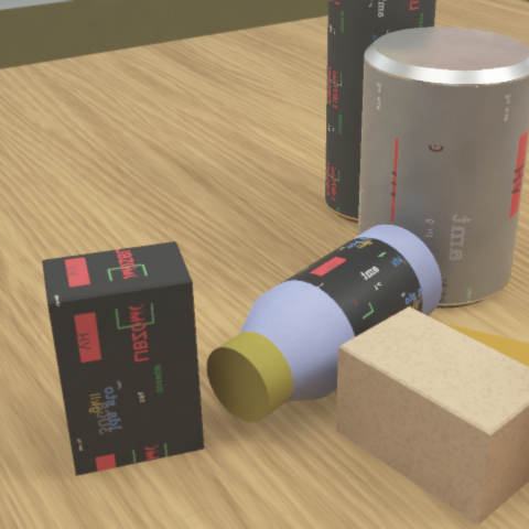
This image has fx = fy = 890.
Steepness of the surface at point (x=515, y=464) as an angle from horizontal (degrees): 90 degrees
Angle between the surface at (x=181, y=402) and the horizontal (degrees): 90 degrees
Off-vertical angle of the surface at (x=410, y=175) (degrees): 0 degrees
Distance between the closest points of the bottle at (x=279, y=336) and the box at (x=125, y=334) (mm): 6 mm
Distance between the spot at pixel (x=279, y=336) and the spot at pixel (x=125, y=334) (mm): 57 mm
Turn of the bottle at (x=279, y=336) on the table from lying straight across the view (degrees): 49 degrees
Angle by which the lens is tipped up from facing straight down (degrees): 61 degrees
